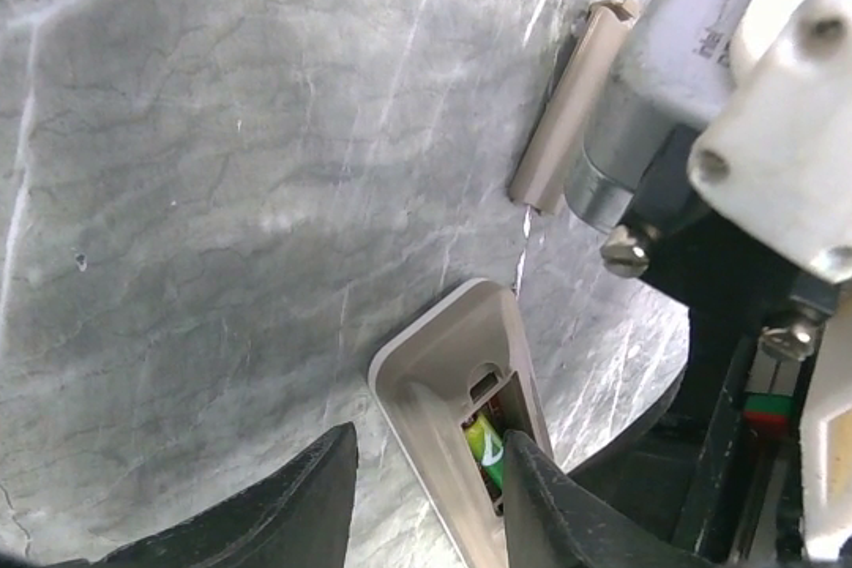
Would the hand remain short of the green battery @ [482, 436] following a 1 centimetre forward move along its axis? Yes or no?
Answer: Yes
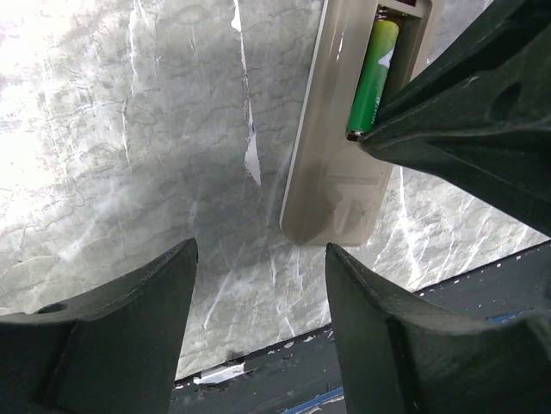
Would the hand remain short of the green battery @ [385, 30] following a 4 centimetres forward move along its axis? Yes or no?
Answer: Yes
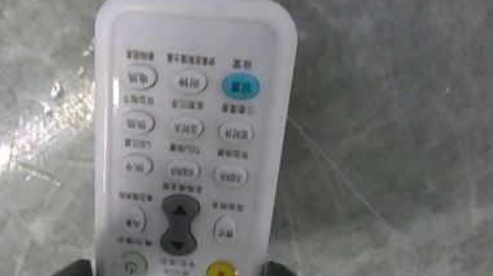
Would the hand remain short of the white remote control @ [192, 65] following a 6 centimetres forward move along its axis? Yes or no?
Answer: No
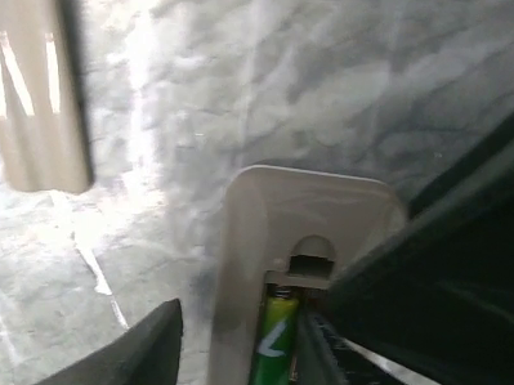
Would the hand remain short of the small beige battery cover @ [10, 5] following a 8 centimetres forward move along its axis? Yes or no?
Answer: No
